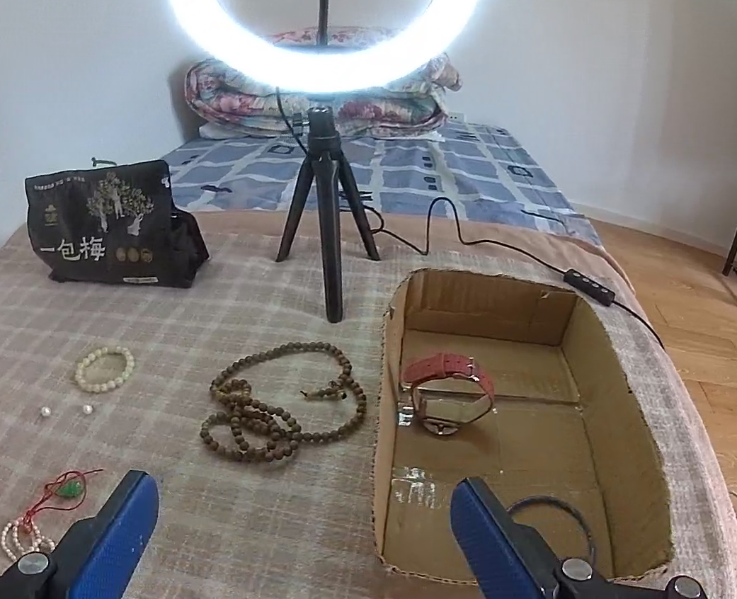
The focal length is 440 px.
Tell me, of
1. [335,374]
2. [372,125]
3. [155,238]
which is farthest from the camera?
[372,125]

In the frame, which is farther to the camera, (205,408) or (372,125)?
(372,125)

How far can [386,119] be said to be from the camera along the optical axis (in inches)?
44.35

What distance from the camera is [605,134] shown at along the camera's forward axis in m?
1.48

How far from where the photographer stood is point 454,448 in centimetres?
28.8

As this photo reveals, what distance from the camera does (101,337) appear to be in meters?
0.38

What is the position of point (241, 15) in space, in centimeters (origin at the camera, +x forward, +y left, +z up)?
(134.9, 42.0, 109.5)

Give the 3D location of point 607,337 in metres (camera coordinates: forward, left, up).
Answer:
(0.308, -0.190, -0.023)

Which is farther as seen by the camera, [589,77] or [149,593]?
[589,77]

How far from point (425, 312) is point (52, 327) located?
15.51 inches

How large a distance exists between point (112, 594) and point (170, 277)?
0.43 meters

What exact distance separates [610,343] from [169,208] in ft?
1.40

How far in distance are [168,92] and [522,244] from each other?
1.04 m

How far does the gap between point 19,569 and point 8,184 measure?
2.606ft

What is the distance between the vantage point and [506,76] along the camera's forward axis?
4.693ft

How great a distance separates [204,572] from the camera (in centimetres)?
20.2

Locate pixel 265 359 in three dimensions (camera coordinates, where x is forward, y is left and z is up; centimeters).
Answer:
(36.3, 8.8, -5.1)

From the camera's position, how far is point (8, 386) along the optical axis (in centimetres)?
30.6

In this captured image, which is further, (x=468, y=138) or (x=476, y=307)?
(x=468, y=138)

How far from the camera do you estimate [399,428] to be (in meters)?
0.30

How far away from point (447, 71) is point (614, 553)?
112.0 cm

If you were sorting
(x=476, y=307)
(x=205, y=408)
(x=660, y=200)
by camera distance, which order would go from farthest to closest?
(x=660, y=200) → (x=476, y=307) → (x=205, y=408)

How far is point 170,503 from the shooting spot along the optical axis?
23.7cm
